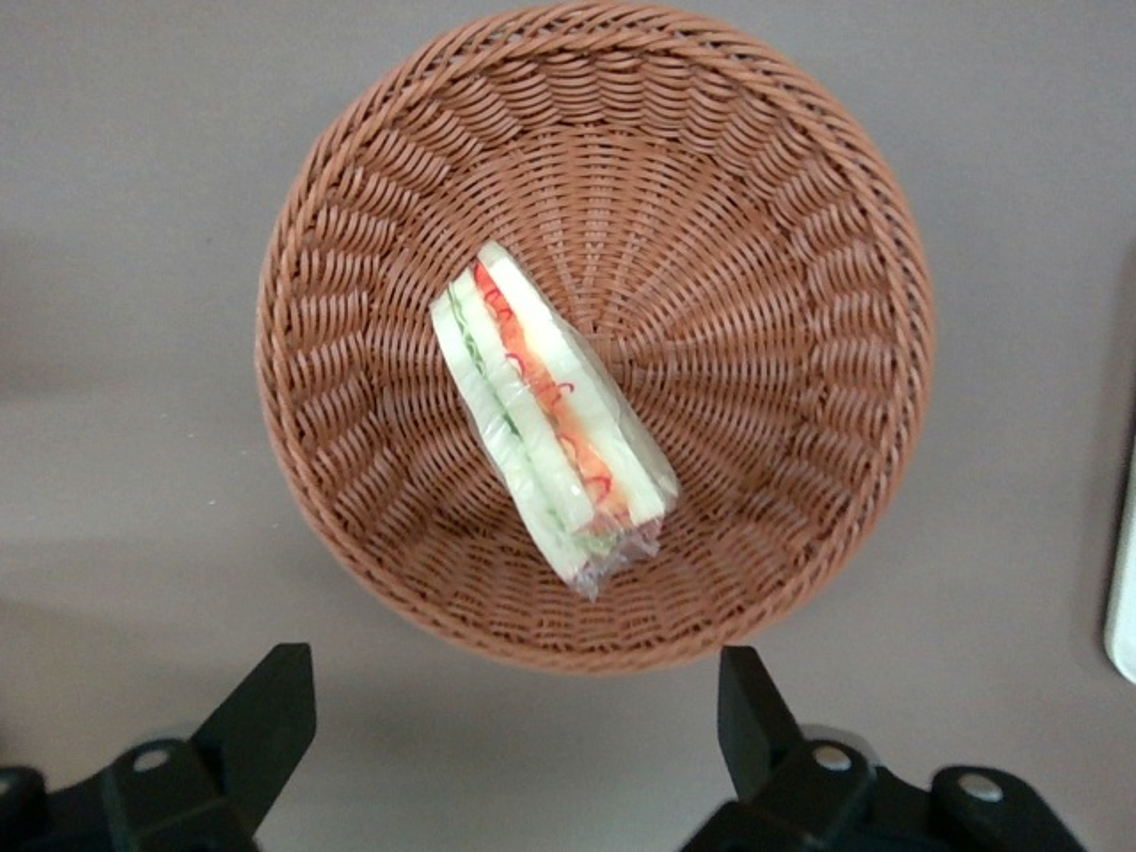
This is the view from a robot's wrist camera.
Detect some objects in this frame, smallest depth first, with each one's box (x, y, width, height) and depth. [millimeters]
- wrapped sandwich: [431, 241, 247, 357]; 247 mm
- brown wicker basket: [257, 2, 677, 671]; 322 mm

